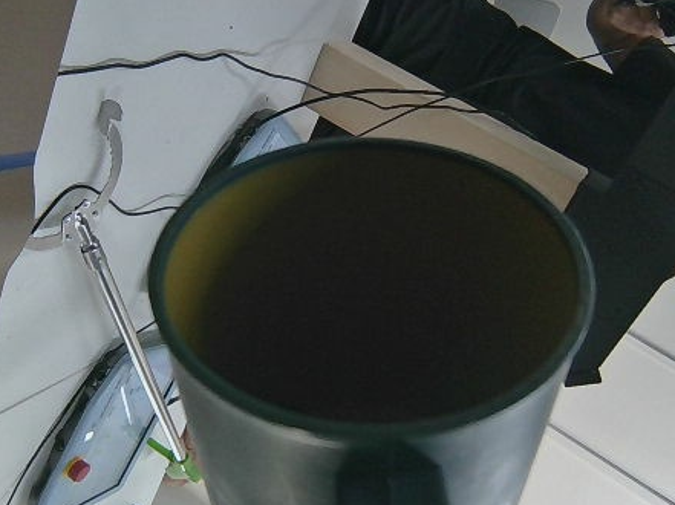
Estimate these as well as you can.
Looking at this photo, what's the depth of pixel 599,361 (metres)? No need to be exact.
0.95 m
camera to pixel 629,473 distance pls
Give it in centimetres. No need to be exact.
229 cm
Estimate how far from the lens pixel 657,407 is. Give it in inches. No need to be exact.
87 in
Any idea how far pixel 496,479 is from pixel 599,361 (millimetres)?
897 mm
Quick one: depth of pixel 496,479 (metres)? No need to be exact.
0.12 m
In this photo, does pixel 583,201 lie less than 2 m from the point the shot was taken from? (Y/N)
Y
